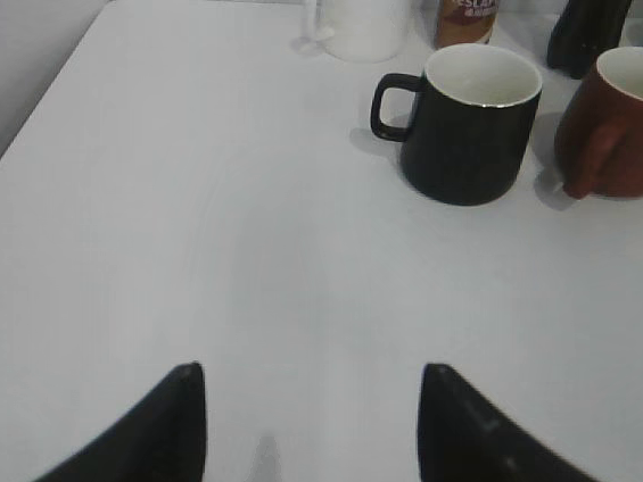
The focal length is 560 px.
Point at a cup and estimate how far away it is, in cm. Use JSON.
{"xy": [466, 135], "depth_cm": 37.7}
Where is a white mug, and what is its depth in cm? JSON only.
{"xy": [360, 31], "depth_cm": 53.6}
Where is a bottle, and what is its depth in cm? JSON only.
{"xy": [587, 28], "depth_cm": 51.1}
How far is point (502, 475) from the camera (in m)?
0.076
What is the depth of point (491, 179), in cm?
40.2
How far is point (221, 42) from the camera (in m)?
0.581
